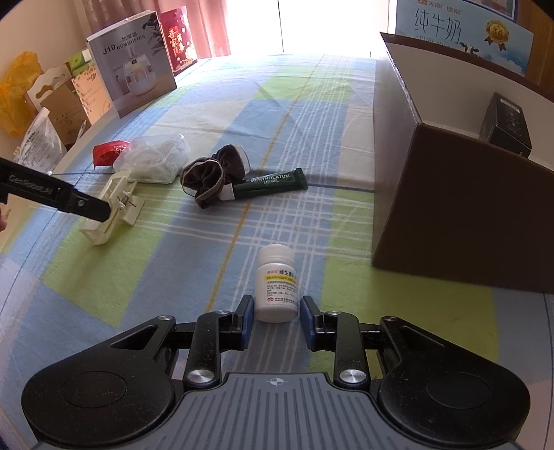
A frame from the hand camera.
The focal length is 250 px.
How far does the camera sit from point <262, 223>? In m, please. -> The depth is 0.220 m.
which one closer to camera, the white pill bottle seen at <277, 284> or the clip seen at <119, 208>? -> I'd say the white pill bottle.
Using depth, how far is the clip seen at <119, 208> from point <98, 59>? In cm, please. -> Around 32.8 cm.
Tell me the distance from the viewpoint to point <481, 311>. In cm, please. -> About 15.1 cm.
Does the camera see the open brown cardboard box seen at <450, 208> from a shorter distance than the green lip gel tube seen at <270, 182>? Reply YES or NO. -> YES
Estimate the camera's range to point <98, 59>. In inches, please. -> About 11.4 in from the camera.
